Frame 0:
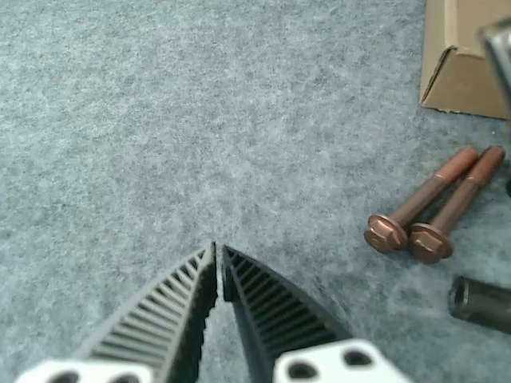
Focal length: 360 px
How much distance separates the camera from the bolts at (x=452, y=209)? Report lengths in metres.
~0.163m

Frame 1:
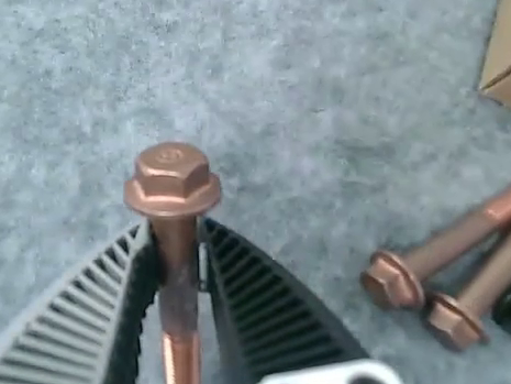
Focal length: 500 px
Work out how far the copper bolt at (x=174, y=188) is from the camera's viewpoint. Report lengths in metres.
~0.103m

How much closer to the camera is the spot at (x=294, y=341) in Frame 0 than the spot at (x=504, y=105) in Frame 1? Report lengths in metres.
0.097m

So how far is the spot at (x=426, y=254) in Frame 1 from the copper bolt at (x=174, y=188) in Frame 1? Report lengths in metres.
~0.082m

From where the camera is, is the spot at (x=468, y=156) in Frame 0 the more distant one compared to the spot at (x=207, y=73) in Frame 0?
no

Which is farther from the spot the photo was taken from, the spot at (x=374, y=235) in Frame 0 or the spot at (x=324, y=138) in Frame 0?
the spot at (x=324, y=138) in Frame 0

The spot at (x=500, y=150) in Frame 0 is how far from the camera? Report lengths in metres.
~0.176m

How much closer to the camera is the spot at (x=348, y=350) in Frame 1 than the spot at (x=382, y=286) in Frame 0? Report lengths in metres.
0.074m

